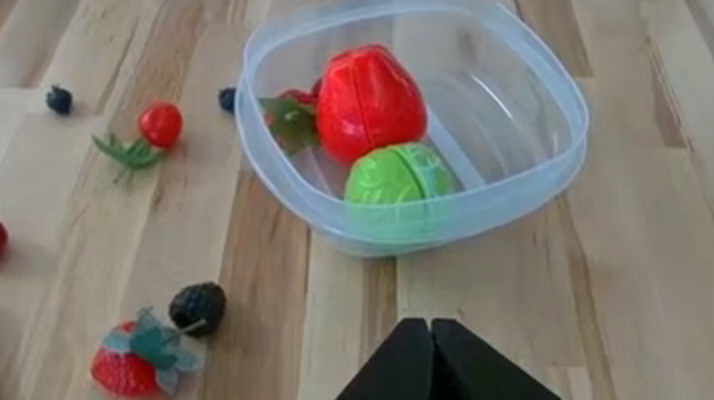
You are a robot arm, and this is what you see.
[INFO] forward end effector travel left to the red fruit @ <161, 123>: 26.7 centimetres
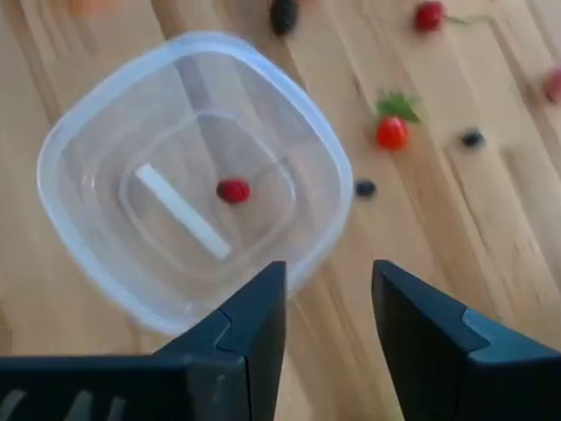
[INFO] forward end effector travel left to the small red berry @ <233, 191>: 16.7 centimetres
